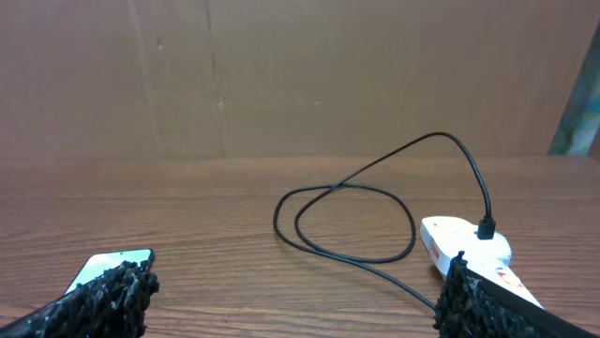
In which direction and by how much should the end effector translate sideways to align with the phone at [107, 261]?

left 22.5 centimeters

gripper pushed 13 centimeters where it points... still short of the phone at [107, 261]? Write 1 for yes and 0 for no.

1

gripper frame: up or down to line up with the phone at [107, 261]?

down

